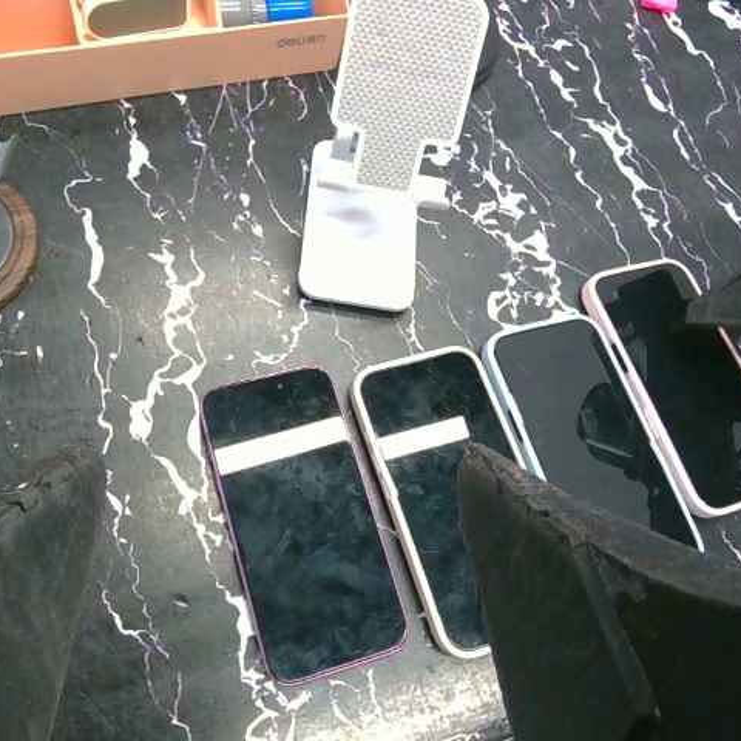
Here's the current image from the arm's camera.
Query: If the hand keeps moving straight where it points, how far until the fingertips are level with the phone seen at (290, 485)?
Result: 8.8 centimeters
